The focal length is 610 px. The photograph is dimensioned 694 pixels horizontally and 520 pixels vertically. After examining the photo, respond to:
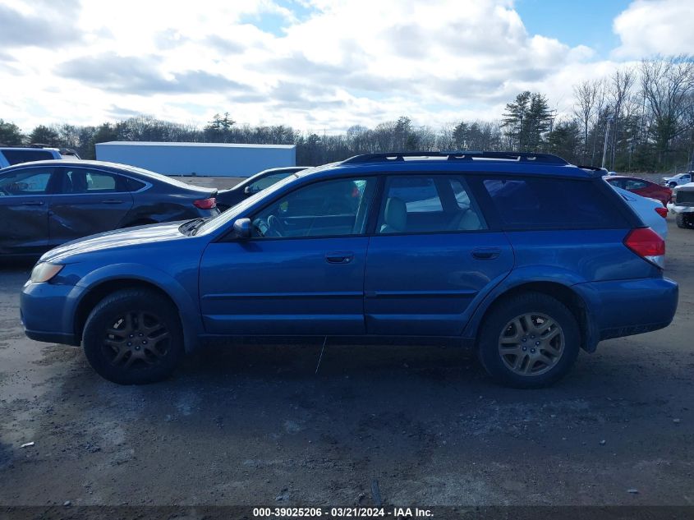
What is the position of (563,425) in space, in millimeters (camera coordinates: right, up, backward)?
(1459, -1115, -4121)

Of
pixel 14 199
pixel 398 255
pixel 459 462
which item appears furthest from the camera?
pixel 14 199

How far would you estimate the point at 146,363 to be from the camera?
4695mm

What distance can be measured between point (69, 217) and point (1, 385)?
15.0 ft

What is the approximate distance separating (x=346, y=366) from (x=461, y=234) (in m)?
1.52

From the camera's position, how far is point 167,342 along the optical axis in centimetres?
467

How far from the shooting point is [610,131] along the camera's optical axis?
63094 mm

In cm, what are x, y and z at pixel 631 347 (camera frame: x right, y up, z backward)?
(270, -83, -578)

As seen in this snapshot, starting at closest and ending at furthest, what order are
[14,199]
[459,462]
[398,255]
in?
[459,462] < [398,255] < [14,199]

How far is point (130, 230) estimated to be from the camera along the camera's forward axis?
5453 mm

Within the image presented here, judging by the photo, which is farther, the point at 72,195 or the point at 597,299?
the point at 72,195

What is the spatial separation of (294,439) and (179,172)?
60.4m

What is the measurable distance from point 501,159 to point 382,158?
0.99m

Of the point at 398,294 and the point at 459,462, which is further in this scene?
the point at 398,294

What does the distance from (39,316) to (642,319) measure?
4.61 metres

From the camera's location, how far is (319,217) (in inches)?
188

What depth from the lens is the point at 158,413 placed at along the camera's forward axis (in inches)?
168

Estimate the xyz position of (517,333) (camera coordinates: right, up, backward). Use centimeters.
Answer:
(129, -56, -463)

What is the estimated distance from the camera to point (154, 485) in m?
3.37

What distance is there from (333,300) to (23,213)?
6.21 meters

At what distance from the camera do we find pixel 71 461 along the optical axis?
363 centimetres

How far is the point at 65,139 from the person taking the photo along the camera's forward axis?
220 ft
